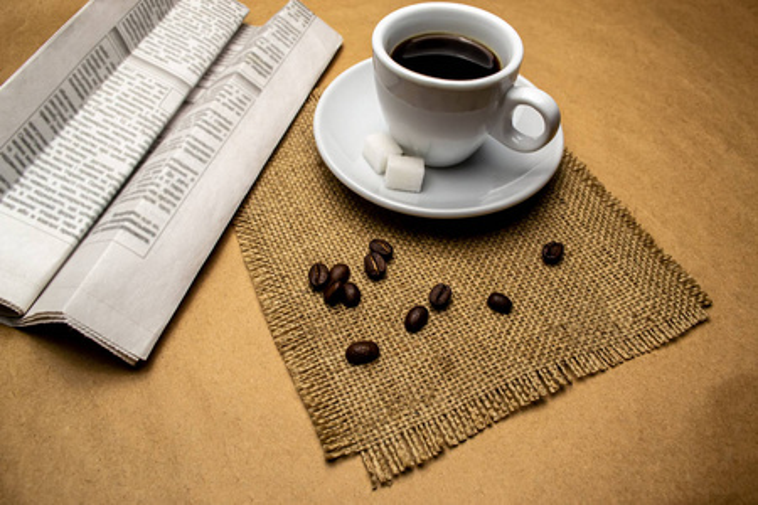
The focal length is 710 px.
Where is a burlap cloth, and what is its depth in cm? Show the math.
Position in the image: (464, 335)
Opposite edges: (261, 302), (706, 305)
Span in the image = sqrt((706 - 261)^2 + (305 - 302)^2) = 445 px
Real span: about 22.8 cm
Distance = focal length * real span / span in the image = 710 * 22.8 / 445 = 36.4 cm
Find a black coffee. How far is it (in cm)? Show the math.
Position in the image: (447, 56)
Opposite edges: (393, 51), (501, 64)
Span in the image = sqrt((501 - 393)^2 + (64 - 51)^2) = 109 px
Real span: about 6.0 cm
Distance = focal length * real span / span in the image = 710 * 6.0 / 109 = 39.1 cm
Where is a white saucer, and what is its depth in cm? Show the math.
Position in the image: (440, 186)
Opposite edges: (314, 127), (541, 187)
Span in the image = sqrt((541 - 314)^2 + (187 - 127)^2) = 235 px
Real span: about 13.2 cm
Distance = focal length * real span / span in the image = 710 * 13.2 / 235 = 39.9 cm
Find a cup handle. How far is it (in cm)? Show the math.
Position in the image: (507, 118)
Opposite edges: (497, 140), (553, 100)
Span in the image = sqrt((553 - 497)^2 + (140 - 100)^2) = 69 px
Real span: about 3.7 cm
Distance = focal length * real span / span in the image = 710 * 3.7 / 69 = 38.1 cm
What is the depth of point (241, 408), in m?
0.340
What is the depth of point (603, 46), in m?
0.520
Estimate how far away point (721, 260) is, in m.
0.391
